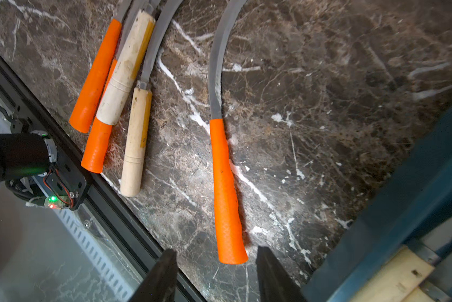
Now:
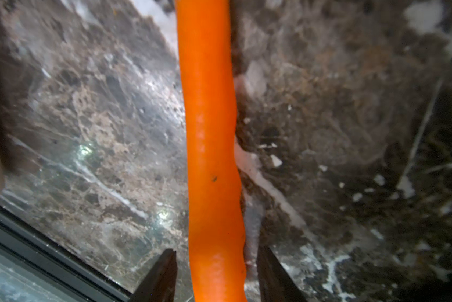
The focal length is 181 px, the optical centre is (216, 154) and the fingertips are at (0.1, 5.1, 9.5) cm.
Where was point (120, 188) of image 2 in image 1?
[186, 189]
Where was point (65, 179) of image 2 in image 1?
[163, 187]
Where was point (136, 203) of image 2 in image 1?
[191, 197]
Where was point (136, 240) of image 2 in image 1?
[190, 222]
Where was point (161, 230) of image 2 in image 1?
[202, 213]
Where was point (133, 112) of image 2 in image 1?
[195, 154]
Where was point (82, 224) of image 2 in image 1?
[164, 214]
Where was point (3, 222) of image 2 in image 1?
[128, 219]
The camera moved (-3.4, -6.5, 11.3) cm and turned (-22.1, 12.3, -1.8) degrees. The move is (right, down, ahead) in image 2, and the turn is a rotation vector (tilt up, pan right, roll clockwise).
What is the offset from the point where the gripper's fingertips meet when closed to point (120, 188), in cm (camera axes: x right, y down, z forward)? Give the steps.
Same point in image 1: (186, 189)
Lens distortion: small
With the camera's turn undone = (186, 189) rotated by (22.1, -12.3, 1.8) degrees = (143, 116)
Shift in y = 116 - 188 = -72 px
Pixels from centre = 116 - 154 = -38 px
Depth = (focal length * move down - pixels from centre * move ahead) / shift = (181 * (-6.5) - (-38) * 11.3) / (-72) = (-1176.5 - (-429.4)) / (-72) = -747.1 / (-72) = 10.4 cm
Right of the camera ~ -5.5 cm
Down from the camera ~ 1.8 cm
Offset = (right, down, depth) - fingertips = (-5.5, 1.8, 10.4) - (0.1, 5.1, 9.5) = (-5.6, -3.3, 0.9) cm
If I closed now, would that point be between the fingertips? no
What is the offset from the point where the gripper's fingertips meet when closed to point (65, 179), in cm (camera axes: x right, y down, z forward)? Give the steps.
Same point in image 1: (163, 187)
Lens distortion: small, but non-square pixels can throw off triangulation
Depth ~ 10.4 cm
Right of the camera = (x - centre x) * depth / focal length = (65 - 216) * 10.4 / 181 = -8.7 cm
Down from the camera = (y - centre y) * depth / focal length = (179 - 154) * 10.4 / 181 = 1.4 cm
Offset = (right, down, depth) - fingertips = (-8.7, 1.4, 10.4) - (0.1, 5.1, 9.5) = (-8.8, -3.7, 0.9) cm
If I closed now, would that point be between the fingertips? no
